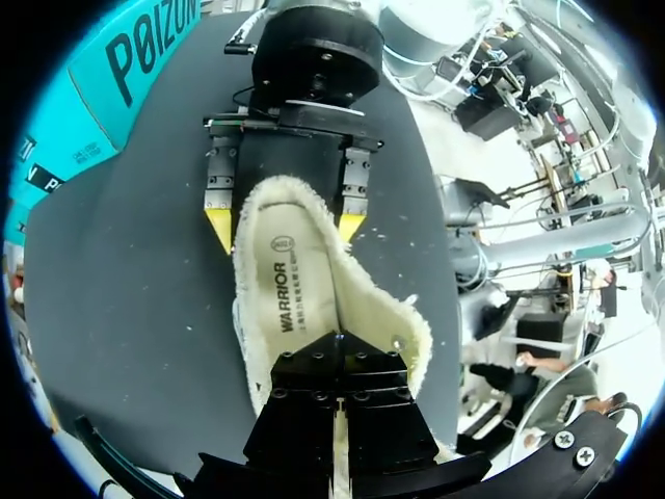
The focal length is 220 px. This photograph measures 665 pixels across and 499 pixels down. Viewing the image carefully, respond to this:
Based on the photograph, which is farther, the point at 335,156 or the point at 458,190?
the point at 458,190

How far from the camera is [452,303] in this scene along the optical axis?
0.825ft

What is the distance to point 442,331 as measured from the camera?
0.238 metres

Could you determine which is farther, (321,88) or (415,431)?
(321,88)

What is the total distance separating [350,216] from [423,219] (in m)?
0.123

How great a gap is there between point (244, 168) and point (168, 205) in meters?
0.080

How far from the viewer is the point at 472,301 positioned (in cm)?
85.3

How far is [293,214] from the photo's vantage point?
16.4 centimetres

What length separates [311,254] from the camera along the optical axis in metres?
0.166

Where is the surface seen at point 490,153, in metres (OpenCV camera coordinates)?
(1.759, -1.186, 1.893)

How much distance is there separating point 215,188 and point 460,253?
1037 mm

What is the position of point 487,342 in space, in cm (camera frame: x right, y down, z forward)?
(118.0, 68.8, 135.2)

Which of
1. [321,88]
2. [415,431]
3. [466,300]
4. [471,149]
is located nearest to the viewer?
[415,431]

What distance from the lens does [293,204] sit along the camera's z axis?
16.3cm

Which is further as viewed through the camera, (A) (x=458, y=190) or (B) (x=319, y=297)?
(A) (x=458, y=190)

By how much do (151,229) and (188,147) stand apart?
88 millimetres

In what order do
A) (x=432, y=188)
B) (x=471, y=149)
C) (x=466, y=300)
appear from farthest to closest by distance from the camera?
(x=471, y=149), (x=466, y=300), (x=432, y=188)

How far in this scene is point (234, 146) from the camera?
12.8 cm

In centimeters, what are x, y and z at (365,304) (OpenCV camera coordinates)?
(1.6, 2.9, 12.8)

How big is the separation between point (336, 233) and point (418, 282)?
0.127m

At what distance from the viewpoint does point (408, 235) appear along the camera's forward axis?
23.6 centimetres

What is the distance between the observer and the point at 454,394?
0.239m

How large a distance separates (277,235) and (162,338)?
0.139 metres
